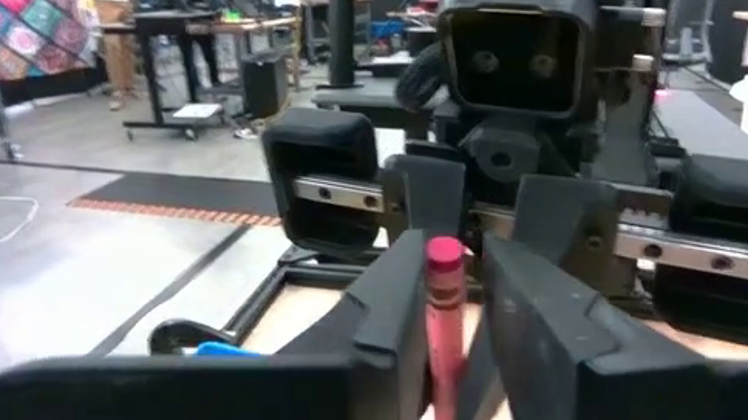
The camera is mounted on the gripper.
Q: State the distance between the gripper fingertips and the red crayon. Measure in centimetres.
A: 1.0 cm.
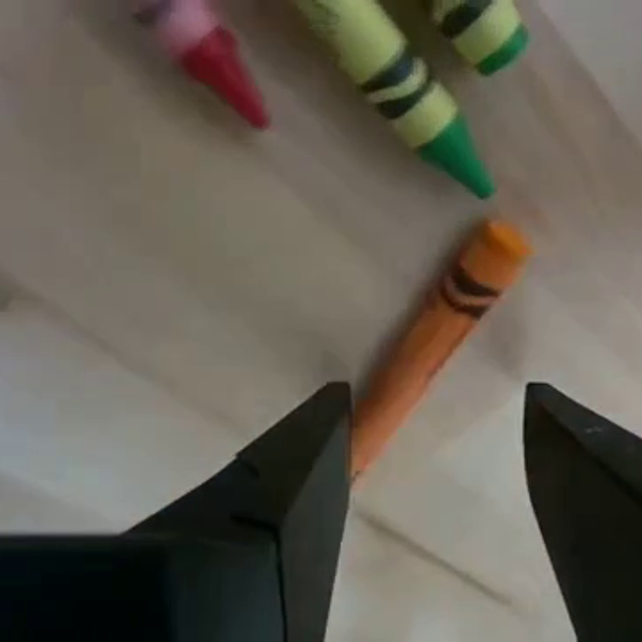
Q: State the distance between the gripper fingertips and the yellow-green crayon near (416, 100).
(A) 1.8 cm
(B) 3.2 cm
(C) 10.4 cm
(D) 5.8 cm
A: D
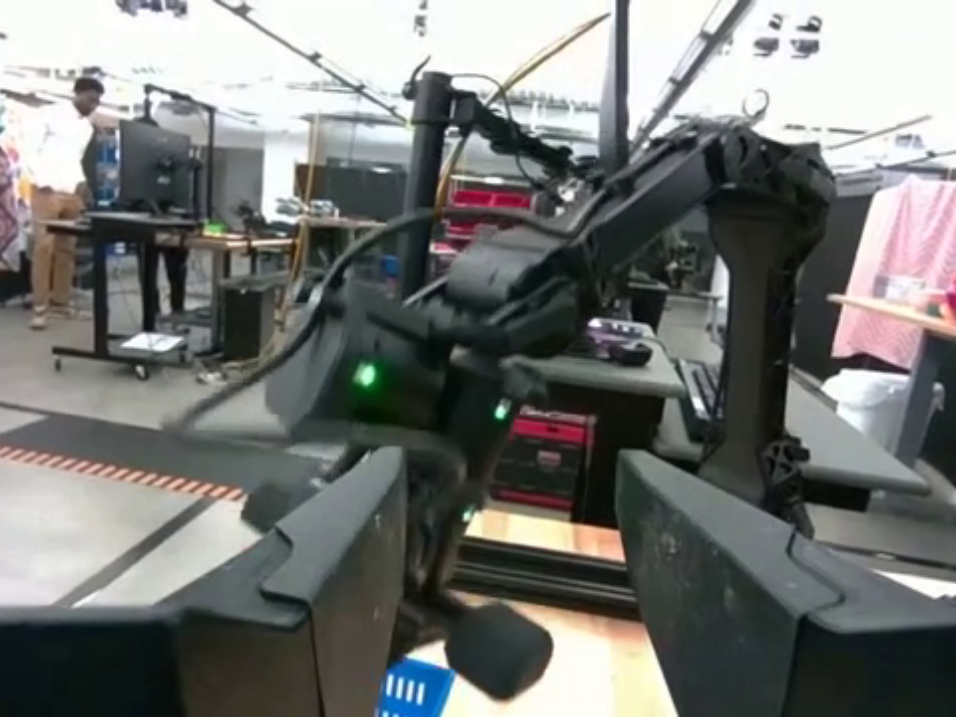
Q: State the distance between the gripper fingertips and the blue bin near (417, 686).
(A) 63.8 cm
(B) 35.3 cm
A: B
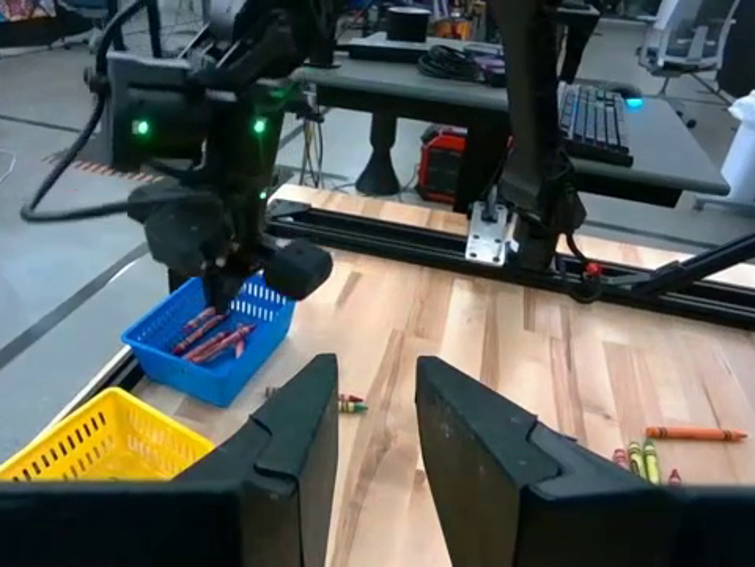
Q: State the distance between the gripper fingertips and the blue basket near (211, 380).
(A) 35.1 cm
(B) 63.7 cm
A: A
